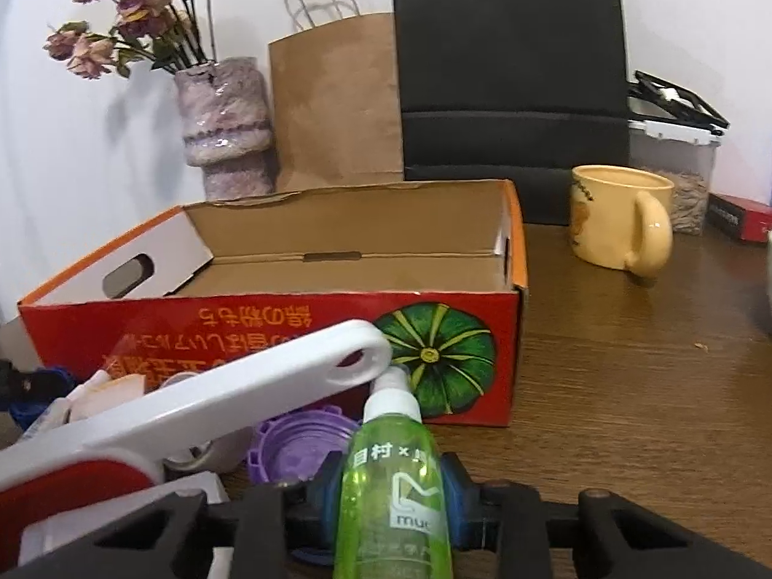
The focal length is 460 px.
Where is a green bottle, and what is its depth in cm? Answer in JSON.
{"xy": [393, 534], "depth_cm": 10.0}
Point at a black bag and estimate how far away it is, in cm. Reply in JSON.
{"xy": [512, 54], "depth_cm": 39.2}
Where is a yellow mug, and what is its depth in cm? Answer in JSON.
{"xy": [622, 226], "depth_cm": 33.2}
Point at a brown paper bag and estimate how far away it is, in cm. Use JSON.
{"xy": [335, 76], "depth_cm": 50.6}
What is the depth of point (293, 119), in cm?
56.4
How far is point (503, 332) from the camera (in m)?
0.182
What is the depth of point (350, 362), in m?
0.178
